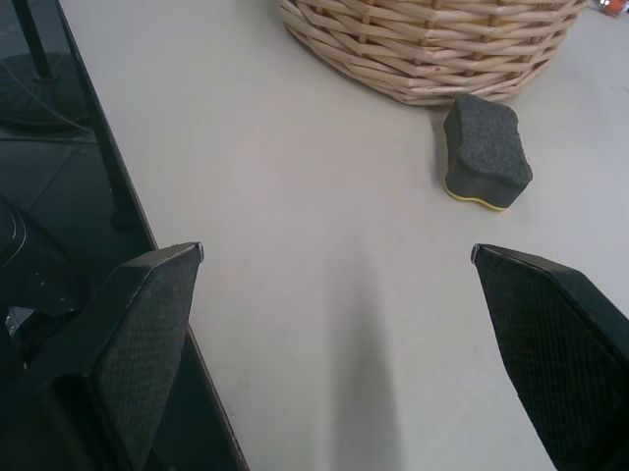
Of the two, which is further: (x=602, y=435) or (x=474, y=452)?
(x=474, y=452)

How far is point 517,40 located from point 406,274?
0.487 feet

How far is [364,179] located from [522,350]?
0.133 metres

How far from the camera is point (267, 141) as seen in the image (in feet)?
0.679

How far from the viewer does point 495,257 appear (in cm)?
9.2

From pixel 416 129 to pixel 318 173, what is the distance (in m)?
0.074

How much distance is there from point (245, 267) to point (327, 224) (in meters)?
0.044

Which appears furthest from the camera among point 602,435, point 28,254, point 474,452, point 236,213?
point 28,254

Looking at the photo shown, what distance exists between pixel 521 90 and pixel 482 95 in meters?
0.037

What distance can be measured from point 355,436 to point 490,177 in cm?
13.5

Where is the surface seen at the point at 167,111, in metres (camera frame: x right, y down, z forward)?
(-0.079, -0.068, 0.213)

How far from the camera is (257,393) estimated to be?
130mm

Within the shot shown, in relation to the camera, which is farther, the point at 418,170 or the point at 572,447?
the point at 418,170

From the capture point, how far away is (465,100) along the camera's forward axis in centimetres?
21.8

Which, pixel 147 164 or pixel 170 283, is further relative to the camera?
pixel 147 164

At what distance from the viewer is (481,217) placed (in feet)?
0.641

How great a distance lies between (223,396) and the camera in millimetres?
128

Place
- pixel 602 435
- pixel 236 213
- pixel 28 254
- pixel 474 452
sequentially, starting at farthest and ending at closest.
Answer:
pixel 28 254 → pixel 236 213 → pixel 474 452 → pixel 602 435

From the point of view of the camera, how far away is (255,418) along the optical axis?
0.412 ft

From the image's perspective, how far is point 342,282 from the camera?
0.162 m

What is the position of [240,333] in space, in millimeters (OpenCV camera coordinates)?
(-26, 37, 142)

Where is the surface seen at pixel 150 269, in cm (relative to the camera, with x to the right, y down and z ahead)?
(-3.0, 0.7, 7.2)

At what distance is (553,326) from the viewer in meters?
0.069
